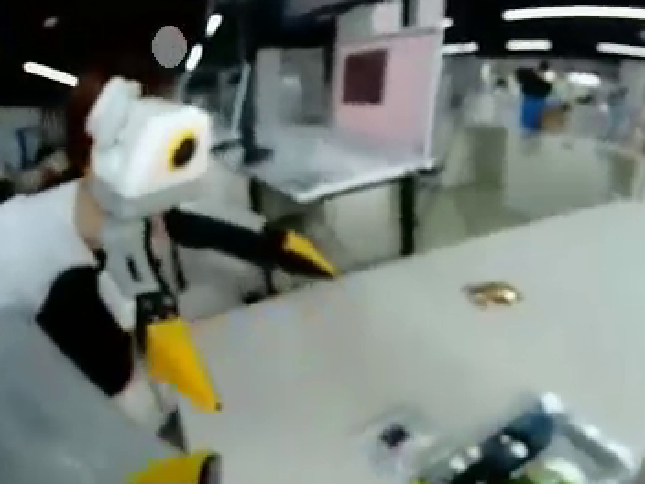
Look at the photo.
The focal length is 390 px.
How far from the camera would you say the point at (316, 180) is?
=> 61.1 cm
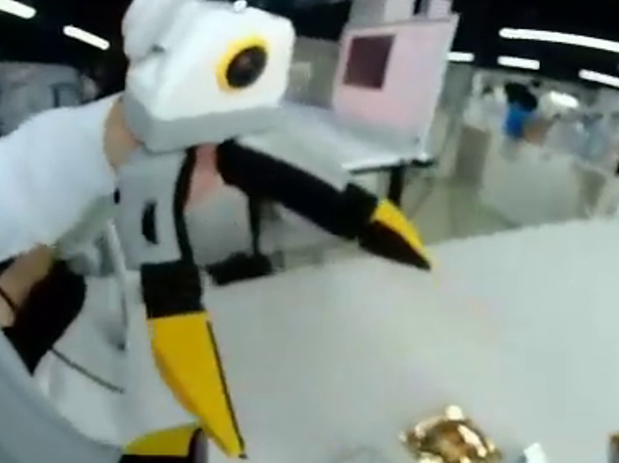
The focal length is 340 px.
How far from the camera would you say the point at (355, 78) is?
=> 67.7 cm
